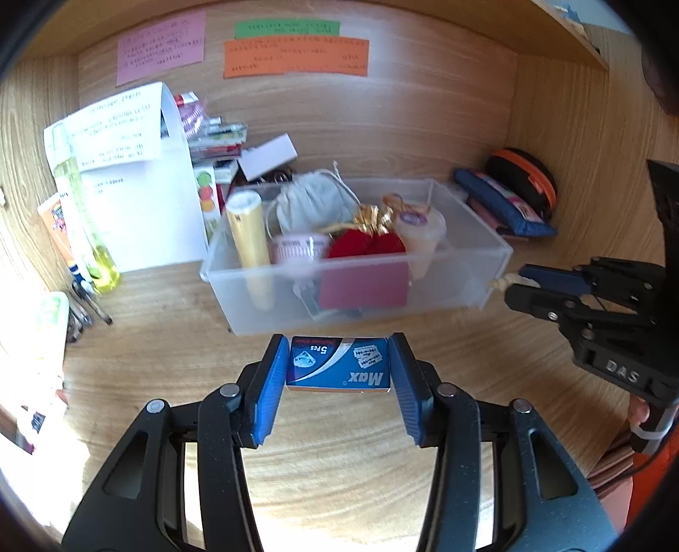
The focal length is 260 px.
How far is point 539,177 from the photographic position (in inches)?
12.10

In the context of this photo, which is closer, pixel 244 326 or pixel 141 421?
pixel 141 421

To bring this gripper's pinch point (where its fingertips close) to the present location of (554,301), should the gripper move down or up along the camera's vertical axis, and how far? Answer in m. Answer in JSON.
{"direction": "up", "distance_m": 0.021}

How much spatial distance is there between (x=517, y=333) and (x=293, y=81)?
1.365 feet

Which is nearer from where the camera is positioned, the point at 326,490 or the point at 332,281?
the point at 326,490

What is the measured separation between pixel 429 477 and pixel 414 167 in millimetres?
439

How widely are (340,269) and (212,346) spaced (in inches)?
5.13

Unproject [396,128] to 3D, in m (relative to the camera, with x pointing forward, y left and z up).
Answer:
(0.363, -0.089, 0.238)

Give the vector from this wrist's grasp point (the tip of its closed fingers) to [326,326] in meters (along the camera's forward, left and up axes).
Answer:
(0.094, 0.012, -0.007)

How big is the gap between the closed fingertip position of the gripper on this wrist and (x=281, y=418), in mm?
81

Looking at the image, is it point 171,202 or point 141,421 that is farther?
point 171,202

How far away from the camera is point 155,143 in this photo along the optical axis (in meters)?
0.15

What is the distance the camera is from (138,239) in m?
0.25

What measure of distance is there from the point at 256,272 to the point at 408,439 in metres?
0.15

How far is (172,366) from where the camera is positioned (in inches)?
7.11

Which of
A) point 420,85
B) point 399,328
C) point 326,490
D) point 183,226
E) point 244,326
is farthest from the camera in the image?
point 420,85

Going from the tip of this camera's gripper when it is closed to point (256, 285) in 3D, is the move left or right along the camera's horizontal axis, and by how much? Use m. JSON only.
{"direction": "left", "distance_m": 0.058}

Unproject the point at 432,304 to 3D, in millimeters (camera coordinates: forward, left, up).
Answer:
(233, -86, -24)

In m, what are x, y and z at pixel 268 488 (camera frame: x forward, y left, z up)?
(0.121, 0.045, -0.132)

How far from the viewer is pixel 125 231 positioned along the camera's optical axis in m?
0.23

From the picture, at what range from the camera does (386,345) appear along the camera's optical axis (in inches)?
4.58

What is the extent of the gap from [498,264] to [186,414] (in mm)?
243

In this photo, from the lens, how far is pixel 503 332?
222mm

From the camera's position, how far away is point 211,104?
0.27 m

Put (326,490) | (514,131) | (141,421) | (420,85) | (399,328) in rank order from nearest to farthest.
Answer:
(141,421), (326,490), (399,328), (420,85), (514,131)

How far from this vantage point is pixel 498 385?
179 millimetres

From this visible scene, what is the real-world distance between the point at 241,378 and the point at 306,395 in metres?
0.10
